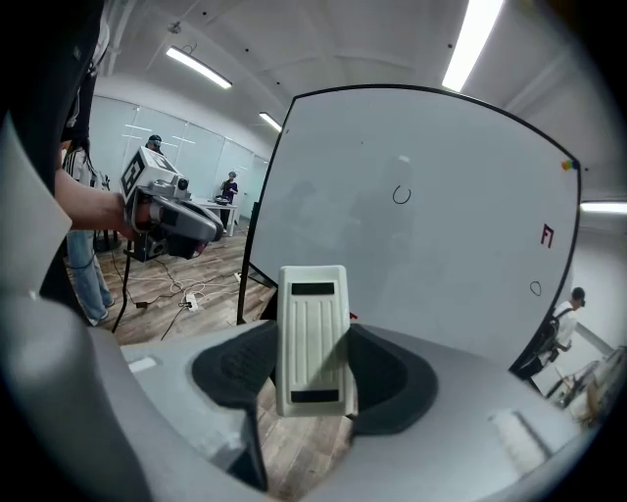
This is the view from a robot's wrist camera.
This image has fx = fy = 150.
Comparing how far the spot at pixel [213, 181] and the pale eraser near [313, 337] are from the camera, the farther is the spot at pixel [213, 181].
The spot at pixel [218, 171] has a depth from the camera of 335.4 centimeters.
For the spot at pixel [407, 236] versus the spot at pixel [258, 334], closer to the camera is the spot at pixel [258, 334].
